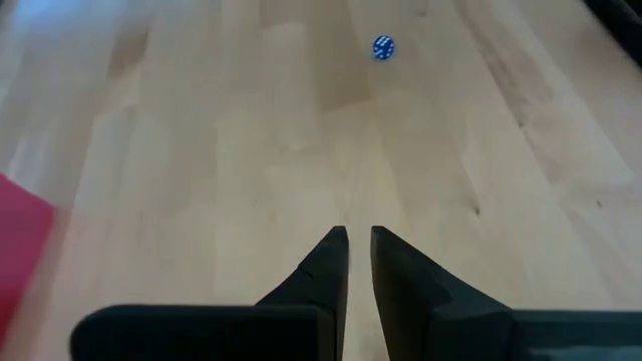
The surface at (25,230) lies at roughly 0.275 m from the camera.
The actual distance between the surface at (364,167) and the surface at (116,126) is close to 0.267 m.
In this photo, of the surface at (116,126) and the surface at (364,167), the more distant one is the surface at (116,126).
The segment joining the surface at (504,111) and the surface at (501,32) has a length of 0.095 m.
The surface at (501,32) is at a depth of 0.305 m.
